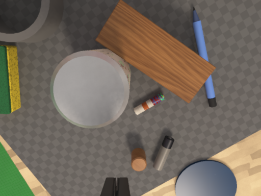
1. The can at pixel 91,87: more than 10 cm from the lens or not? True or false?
True.
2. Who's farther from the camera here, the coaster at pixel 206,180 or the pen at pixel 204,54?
The coaster.
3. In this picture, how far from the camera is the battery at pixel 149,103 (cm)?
29.5 cm.
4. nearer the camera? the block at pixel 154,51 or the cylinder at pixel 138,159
The block.
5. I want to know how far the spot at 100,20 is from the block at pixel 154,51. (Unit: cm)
9.8 cm.
